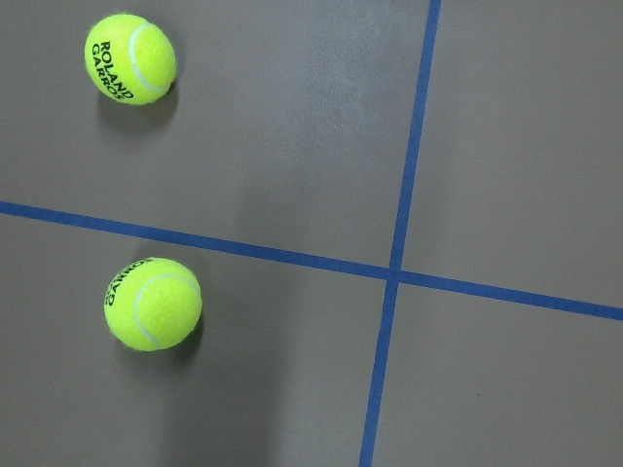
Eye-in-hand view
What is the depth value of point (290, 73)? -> around 15.7in
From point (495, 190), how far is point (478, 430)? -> around 7.9in
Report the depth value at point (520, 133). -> around 15.5in
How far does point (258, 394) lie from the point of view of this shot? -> around 14.3in
